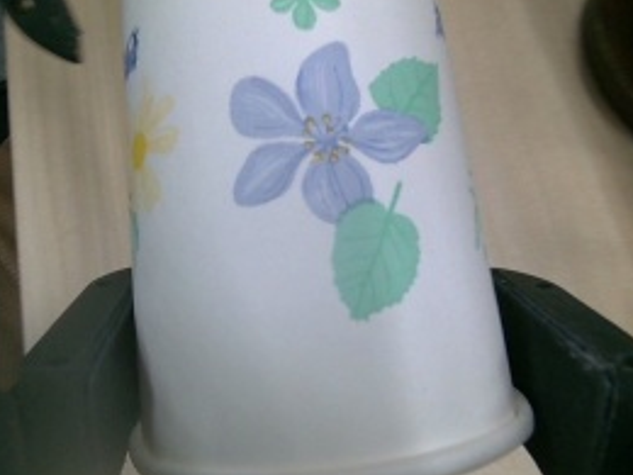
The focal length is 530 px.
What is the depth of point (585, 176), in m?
0.165
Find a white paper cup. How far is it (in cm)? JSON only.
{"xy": [329, 390], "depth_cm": 5.4}
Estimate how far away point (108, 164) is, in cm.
18.3
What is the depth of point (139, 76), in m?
0.067
